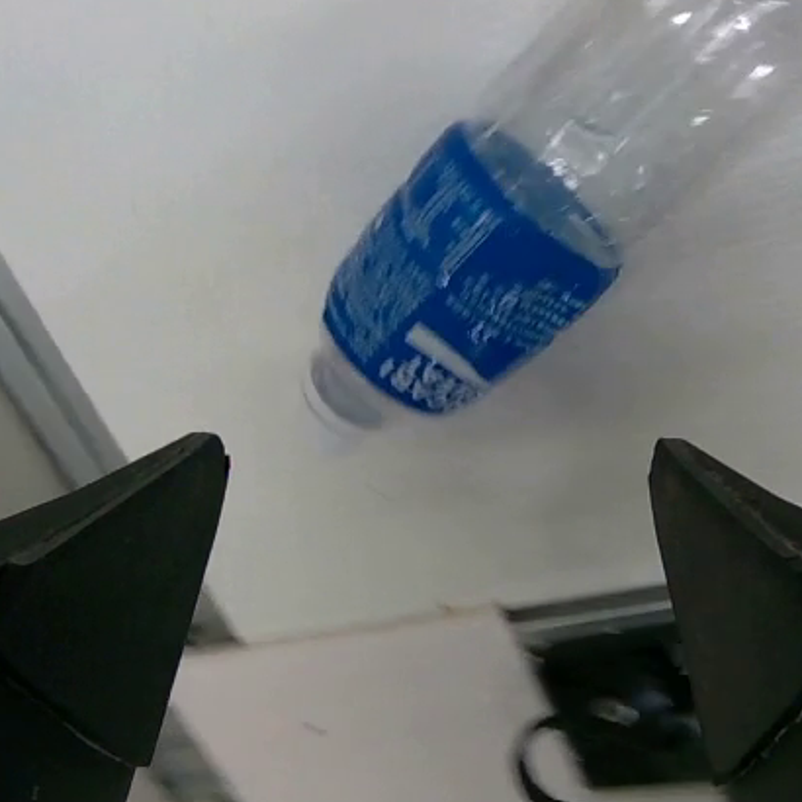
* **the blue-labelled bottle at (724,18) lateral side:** right
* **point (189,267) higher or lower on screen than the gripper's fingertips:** higher
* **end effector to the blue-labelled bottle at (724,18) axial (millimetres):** 133
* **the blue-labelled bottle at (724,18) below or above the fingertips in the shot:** above
